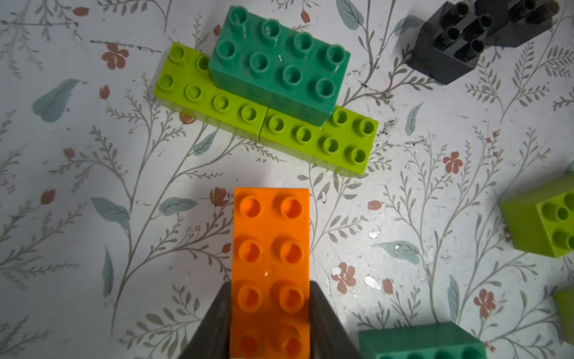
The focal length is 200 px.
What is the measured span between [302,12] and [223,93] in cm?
7.8

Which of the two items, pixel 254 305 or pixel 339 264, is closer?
pixel 254 305

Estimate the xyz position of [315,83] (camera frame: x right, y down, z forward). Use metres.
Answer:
(0.021, -0.043, 0.097)

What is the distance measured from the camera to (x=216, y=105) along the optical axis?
0.11m

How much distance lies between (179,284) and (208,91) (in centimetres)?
10.8

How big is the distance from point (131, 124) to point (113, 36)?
0.06 metres

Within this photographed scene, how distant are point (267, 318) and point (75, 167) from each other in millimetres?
140

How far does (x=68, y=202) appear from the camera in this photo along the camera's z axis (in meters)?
0.12

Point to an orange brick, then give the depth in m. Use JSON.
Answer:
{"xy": [270, 249], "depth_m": 0.078}

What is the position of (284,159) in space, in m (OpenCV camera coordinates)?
(0.007, -0.011, 0.127)

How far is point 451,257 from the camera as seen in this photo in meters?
0.13

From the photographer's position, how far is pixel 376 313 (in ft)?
0.41

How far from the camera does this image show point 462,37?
4.74 inches

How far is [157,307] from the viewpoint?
120 millimetres

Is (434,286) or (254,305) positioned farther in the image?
(434,286)

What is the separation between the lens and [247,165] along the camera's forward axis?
0.414 feet

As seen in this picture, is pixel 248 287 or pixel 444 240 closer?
pixel 248 287

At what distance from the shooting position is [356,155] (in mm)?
113
